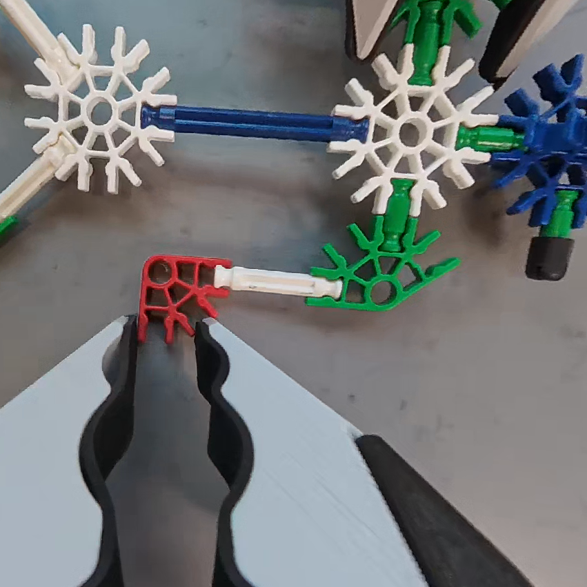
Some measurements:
| depth gap pixel (501,546) vs pixel (452,575) | 89 mm |
| pixel (192,43) depth estimate | 163 mm |
| estimated depth of pixel (152,271) | 150 mm |
| distance from pixel (452,575) to pixel (501,546) | 102 mm |
